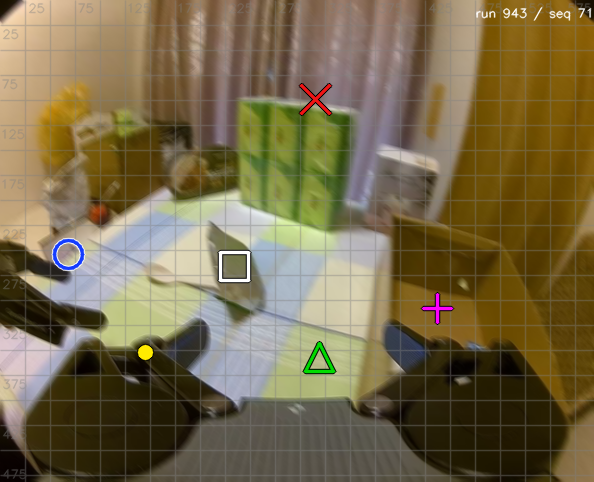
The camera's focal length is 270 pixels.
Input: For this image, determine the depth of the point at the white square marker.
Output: About 40.0 centimeters
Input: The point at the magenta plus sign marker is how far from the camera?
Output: About 43.6 centimeters
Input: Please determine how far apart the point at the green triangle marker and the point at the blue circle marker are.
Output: About 102.6 centimeters
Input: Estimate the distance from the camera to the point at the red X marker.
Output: About 137.4 centimeters
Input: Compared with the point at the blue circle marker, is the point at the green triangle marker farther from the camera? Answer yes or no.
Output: No
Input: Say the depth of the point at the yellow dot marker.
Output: About 7.5 centimeters
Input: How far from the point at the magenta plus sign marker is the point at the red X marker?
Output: About 135.2 centimeters
